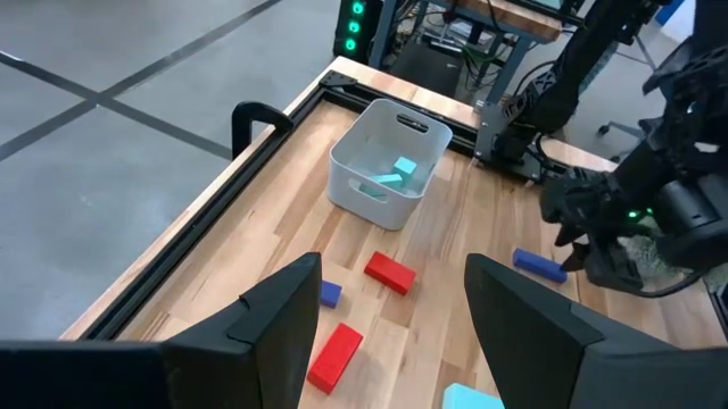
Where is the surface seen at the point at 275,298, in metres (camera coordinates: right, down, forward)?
(-0.018, 0.018, 0.074)

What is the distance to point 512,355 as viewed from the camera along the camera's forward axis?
0.270 ft

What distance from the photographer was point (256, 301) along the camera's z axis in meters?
0.073

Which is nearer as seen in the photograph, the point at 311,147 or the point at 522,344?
the point at 522,344

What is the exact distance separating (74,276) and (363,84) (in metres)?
1.208

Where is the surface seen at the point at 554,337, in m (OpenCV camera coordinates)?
(0.035, 0.024, 0.068)

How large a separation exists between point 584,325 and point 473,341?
16.34 inches

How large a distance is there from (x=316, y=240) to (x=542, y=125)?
412mm

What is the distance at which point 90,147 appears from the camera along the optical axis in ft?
5.312

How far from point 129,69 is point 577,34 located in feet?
7.500

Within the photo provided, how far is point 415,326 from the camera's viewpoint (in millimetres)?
442

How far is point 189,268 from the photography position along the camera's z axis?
42.5cm

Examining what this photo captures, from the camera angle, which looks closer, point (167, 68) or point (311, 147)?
point (311, 147)

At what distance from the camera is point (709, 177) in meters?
0.314

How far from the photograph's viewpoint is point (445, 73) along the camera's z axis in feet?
7.680

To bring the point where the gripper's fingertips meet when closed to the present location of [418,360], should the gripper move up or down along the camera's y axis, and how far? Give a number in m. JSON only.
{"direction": "down", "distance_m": 0.154}

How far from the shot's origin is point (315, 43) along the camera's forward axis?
265.8 cm

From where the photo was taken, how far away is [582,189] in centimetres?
42.5

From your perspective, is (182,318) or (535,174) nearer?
(182,318)

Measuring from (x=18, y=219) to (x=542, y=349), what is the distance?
1.816m

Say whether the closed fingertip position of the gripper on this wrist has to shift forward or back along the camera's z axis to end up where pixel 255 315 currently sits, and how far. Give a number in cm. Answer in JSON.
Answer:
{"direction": "back", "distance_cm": 4.2}

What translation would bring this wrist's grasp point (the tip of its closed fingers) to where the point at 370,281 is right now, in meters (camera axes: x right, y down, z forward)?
(-0.005, 0.074, 0.359)

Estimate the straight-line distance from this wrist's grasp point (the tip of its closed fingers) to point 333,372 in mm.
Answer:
290

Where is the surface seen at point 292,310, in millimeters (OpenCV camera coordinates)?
(-15, 21, 75)

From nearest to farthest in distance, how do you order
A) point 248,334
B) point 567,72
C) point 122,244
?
point 248,334, point 567,72, point 122,244

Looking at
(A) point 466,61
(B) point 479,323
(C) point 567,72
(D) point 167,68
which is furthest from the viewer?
(A) point 466,61
